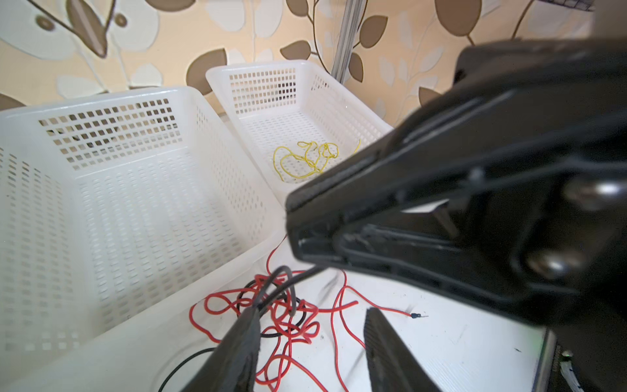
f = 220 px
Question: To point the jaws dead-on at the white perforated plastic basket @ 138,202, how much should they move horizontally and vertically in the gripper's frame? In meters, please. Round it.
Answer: Go 0.28 m to the left and 0.08 m down.

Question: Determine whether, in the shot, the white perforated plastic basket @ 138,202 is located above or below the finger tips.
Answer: The white perforated plastic basket @ 138,202 appears above the finger tips in the shot.

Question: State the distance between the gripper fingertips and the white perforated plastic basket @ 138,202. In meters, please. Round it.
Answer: Around 0.38 m, I'd say.

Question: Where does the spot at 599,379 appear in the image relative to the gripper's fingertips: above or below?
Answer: The spot at 599,379 appears below the gripper's fingertips in the image.

